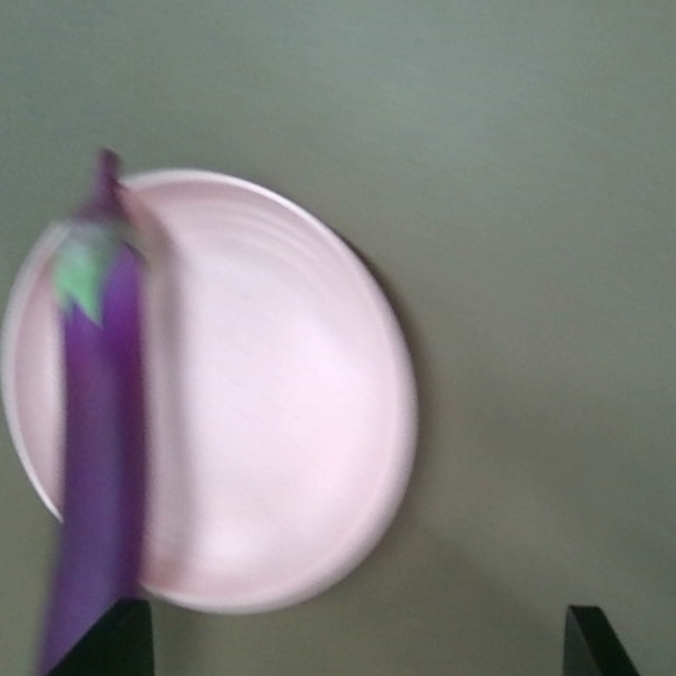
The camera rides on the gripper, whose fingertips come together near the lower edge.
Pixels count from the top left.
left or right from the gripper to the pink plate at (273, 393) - left
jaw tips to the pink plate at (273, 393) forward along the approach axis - 0.16 m
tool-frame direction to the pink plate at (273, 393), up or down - up
